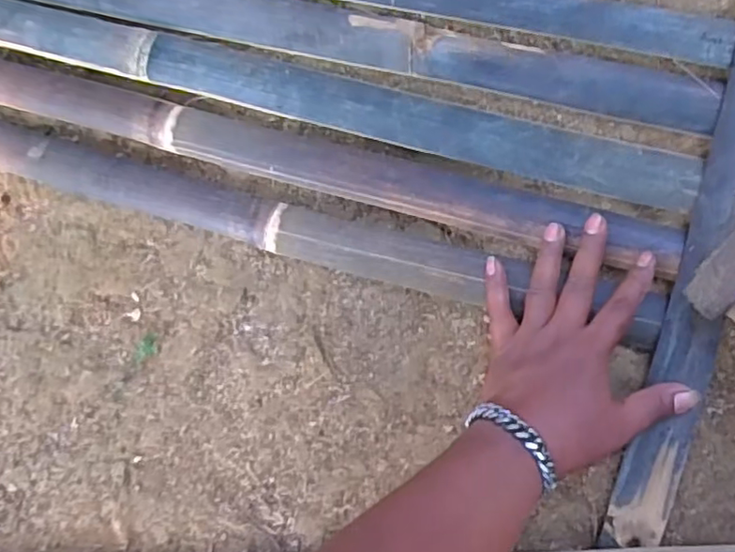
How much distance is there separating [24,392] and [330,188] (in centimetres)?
32.1

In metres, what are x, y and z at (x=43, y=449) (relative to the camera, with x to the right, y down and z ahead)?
(-0.267, 0.144, 0.584)

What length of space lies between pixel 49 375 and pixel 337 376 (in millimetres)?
257

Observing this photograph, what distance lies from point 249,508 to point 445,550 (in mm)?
262

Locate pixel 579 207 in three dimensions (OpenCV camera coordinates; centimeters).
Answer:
(16.0, -5.2, 43.0)

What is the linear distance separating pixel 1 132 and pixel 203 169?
0.641 ft

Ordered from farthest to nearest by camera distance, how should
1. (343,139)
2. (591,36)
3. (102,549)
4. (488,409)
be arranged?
(102,549) → (343,139) → (591,36) → (488,409)

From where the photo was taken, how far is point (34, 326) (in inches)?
23.30

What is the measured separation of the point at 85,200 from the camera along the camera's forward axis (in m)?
0.58

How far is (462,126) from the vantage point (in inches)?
18.12

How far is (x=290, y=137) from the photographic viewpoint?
51.7 centimetres

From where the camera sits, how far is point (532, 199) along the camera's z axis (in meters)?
0.44

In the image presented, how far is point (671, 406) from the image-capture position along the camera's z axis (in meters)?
0.38

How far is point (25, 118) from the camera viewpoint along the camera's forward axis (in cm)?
61.0

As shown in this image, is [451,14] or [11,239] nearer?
[451,14]

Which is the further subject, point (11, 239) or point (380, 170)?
point (11, 239)

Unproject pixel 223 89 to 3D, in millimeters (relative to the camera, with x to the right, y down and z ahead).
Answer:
(-116, -156, 522)

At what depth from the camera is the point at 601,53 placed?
17.30 inches

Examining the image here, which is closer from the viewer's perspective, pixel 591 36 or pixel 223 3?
pixel 591 36

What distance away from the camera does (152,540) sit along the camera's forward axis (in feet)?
1.77

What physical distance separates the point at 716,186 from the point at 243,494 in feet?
1.43

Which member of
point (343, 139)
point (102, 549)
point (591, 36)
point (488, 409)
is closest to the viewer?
point (488, 409)

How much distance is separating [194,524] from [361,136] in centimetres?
33.8
